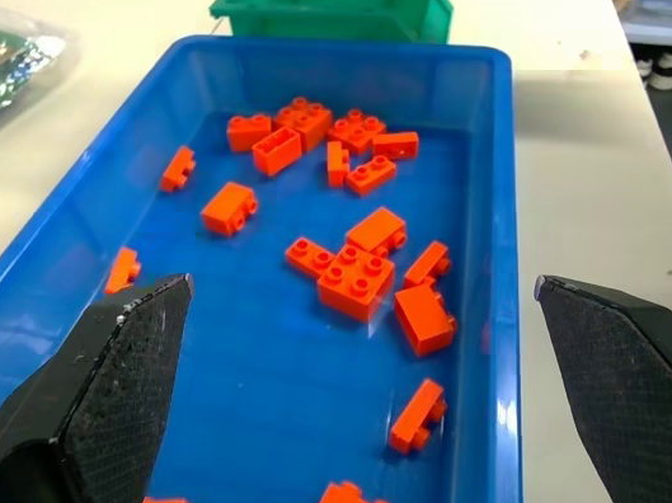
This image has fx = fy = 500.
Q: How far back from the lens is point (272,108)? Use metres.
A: 0.379 m
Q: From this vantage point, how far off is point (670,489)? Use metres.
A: 0.066 m
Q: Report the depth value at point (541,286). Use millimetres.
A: 104 mm
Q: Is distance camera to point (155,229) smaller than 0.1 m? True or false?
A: false
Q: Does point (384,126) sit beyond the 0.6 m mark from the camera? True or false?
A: false
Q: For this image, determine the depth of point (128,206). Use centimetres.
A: 30.8 cm
